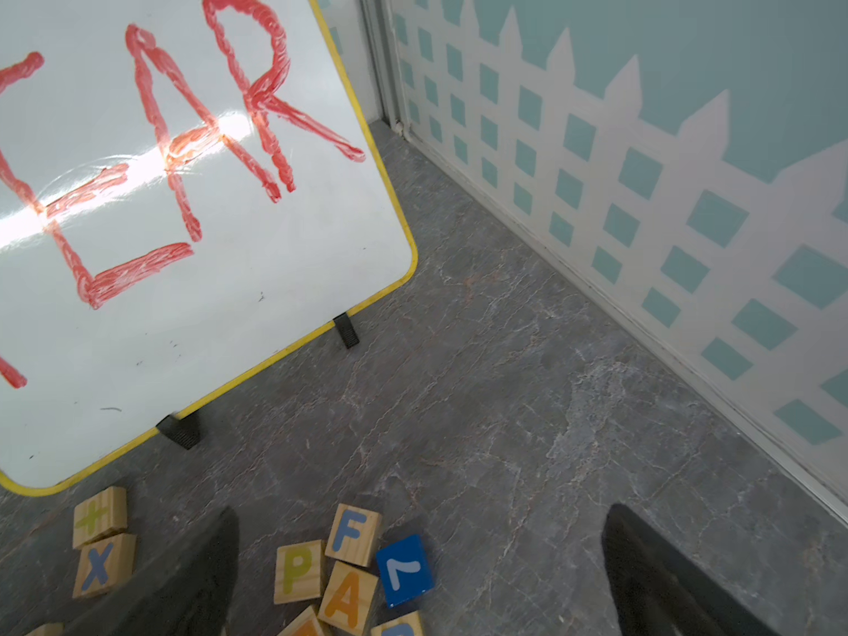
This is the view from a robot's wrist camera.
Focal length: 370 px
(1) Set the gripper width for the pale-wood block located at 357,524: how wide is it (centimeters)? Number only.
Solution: 3.2
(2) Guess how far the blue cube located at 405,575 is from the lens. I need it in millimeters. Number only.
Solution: 235
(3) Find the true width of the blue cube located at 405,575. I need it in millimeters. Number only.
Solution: 31
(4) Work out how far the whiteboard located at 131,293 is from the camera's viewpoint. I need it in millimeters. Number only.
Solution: 274
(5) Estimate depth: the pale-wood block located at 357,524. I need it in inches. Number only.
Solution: 10.0
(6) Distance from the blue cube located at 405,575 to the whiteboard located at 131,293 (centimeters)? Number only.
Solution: 26.7
